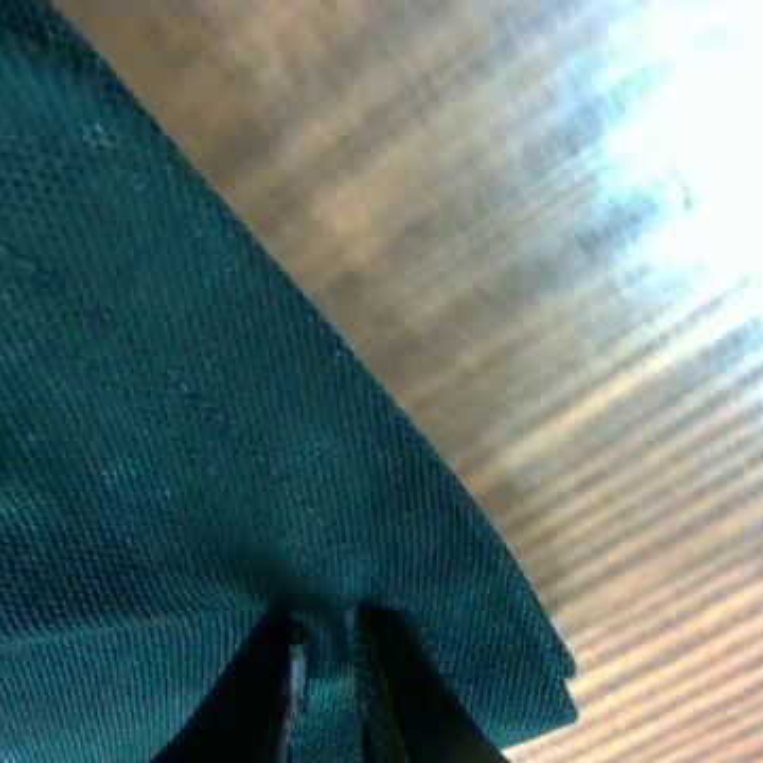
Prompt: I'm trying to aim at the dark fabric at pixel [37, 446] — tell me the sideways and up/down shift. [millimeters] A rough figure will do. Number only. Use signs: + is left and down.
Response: +32, -33

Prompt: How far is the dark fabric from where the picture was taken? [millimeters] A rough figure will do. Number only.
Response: 75

